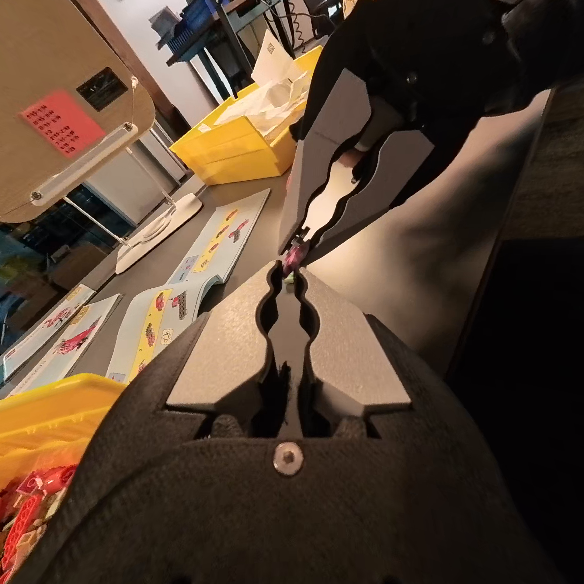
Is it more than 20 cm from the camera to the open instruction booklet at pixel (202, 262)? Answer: Yes.
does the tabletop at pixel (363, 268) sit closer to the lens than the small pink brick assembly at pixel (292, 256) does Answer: No.
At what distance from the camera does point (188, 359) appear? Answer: 7.6 cm.
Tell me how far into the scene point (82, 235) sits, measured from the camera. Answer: 363.5 cm.
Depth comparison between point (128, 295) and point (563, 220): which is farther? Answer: Point (563, 220).
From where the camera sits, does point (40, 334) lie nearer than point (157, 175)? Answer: Yes.
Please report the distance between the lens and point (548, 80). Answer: 16.7 cm.
